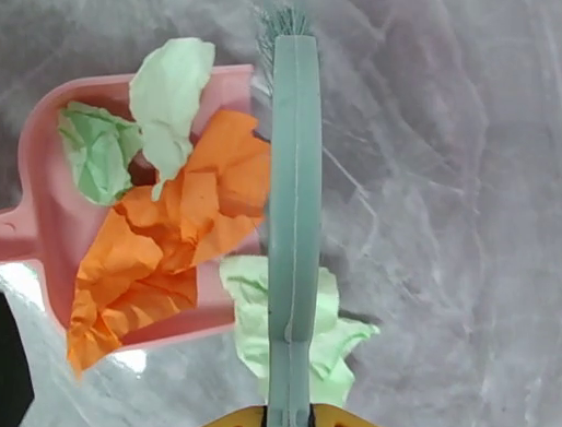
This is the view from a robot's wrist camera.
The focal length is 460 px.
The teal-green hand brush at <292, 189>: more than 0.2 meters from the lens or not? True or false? false
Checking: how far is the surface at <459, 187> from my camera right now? about 0.292 meters
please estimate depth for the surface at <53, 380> about 0.254 meters
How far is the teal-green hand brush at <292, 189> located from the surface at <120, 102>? about 0.181 meters
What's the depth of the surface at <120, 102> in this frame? about 0.227 meters
